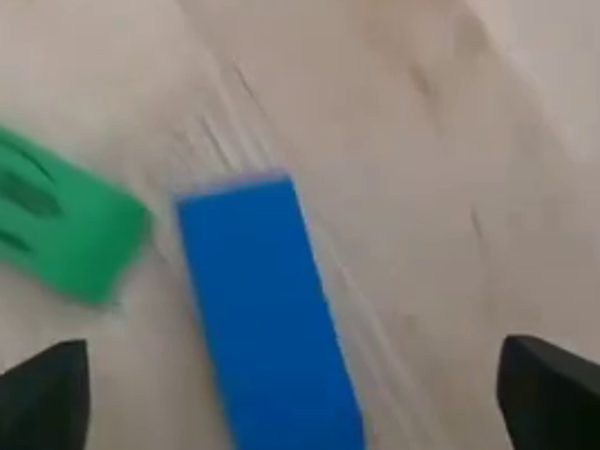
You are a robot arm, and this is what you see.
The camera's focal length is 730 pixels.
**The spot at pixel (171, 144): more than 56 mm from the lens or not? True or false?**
True

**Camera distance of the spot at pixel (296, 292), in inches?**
~4.8 in

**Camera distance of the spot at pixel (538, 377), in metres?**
~0.098 m

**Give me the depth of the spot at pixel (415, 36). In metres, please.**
~0.140 m

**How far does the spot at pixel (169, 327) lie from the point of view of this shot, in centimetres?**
~12.2 cm

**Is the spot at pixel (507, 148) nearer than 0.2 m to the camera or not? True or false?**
True

